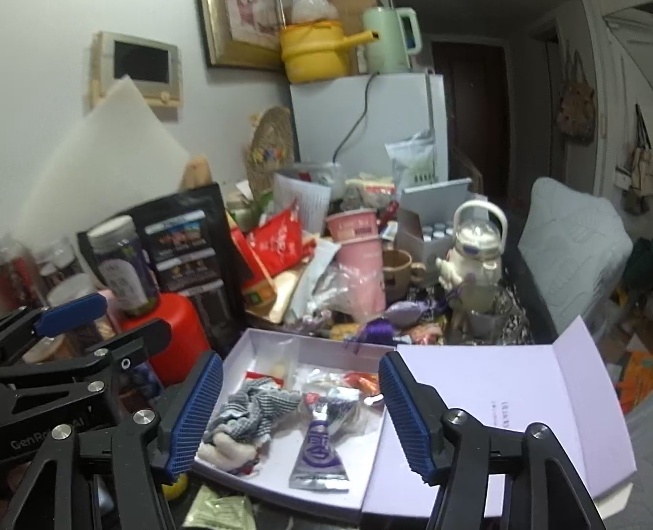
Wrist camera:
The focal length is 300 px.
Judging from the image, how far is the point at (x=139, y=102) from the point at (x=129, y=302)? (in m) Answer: Around 0.388 meters, point to point.
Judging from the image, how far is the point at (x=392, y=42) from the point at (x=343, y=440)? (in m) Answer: Around 1.038 meters, point to point.
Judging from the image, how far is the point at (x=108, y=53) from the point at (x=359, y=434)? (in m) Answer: Around 0.716 meters, point to point.
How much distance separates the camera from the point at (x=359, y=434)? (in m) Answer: 0.328 meters from the camera.
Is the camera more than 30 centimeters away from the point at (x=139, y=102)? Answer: yes
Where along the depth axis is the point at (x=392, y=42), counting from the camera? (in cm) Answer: It's about 76.4 centimeters away.
